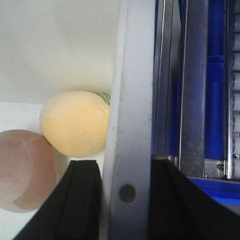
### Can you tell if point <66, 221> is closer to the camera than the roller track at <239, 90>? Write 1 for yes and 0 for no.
1

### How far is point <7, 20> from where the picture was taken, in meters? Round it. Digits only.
0.19

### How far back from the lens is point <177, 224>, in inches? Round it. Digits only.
3

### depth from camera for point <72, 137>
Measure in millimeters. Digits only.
264

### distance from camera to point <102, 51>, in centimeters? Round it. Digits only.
22

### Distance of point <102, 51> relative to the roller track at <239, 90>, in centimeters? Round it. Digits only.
28

